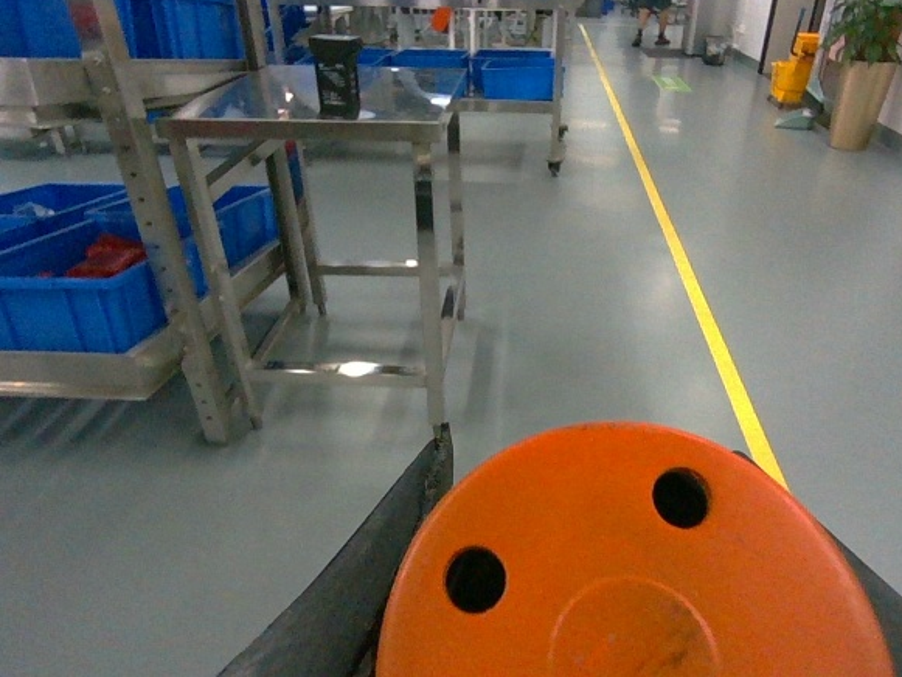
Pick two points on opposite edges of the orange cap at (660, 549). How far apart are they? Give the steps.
Physical size ≈ 4.9 cm
Endpoints: (409, 549), (839, 549)
Size in the image = 839 − 409 = 430 px
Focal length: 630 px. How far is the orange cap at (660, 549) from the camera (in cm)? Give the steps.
Distance from the camera = focal length × physical size / size in the image = 630 × 4.9 / 430 = 7.2 cm
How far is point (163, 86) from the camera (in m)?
1.24
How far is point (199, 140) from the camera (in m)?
1.23
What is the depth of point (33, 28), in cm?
105.7
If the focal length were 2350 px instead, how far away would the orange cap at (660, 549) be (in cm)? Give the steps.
Distance from the camera = focal length × physical size / size in the image = 2350 × 4.9 / 430 = 26.8 cm
